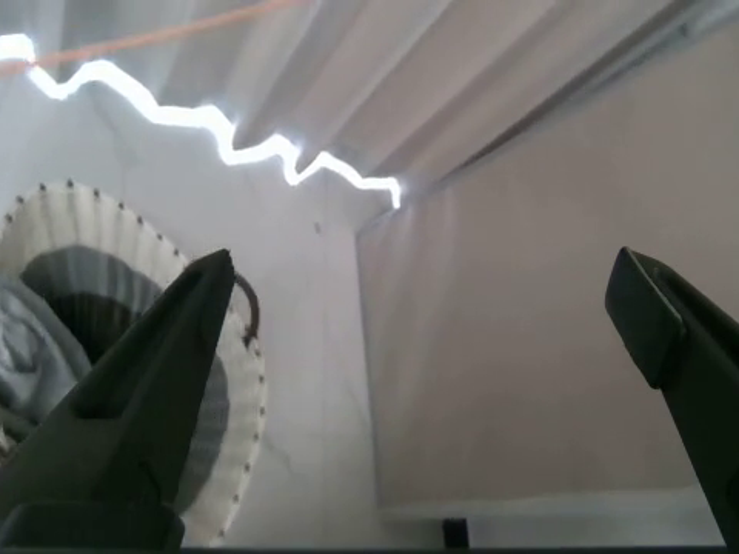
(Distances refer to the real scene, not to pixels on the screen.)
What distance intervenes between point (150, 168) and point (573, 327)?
1.065 meters

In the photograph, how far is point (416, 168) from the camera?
1.594 metres

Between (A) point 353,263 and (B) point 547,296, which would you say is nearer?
(B) point 547,296

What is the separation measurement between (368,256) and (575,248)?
659 mm

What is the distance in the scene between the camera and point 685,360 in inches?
5.41

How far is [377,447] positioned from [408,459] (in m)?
0.115

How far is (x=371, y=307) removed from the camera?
1.462 m

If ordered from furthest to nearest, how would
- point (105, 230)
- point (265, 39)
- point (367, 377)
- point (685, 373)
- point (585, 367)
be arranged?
point (367, 377) → point (265, 39) → point (585, 367) → point (105, 230) → point (685, 373)

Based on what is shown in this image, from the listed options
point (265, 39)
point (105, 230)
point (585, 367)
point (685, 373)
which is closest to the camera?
point (685, 373)

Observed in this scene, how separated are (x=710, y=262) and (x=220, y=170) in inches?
45.74

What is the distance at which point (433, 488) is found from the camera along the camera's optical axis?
1164 mm

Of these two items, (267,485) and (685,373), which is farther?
(267,485)

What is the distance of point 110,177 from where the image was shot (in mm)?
1191

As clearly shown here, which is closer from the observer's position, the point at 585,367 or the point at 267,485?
the point at 585,367

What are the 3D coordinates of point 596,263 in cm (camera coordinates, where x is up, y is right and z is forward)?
(2.6, 45.5, 97.7)

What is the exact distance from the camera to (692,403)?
13.5cm

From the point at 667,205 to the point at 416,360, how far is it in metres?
0.681

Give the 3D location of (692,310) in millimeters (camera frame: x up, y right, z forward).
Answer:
(-10, 96, 144)

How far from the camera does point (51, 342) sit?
0.656 metres

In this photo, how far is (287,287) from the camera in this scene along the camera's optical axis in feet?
4.479

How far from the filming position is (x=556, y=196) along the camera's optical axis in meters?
1.077

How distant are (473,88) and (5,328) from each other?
3.749 feet

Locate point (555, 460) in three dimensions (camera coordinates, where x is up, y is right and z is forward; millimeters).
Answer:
(-362, 366, 960)
